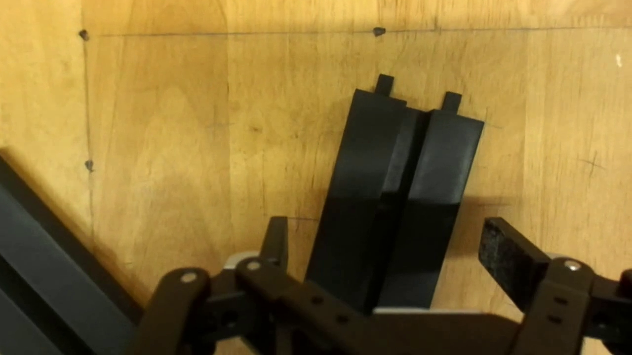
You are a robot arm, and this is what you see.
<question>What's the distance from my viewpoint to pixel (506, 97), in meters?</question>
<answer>Around 0.186 m.</answer>
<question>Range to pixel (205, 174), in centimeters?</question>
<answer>Around 19.0 cm.</answer>
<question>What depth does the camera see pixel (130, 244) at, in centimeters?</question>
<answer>Around 19.4 cm.</answer>
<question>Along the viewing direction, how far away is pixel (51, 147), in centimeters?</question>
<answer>Around 19.1 cm.</answer>
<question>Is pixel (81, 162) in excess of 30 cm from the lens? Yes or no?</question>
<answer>No.</answer>
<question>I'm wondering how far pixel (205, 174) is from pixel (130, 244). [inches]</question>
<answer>Around 2.2 in.</answer>
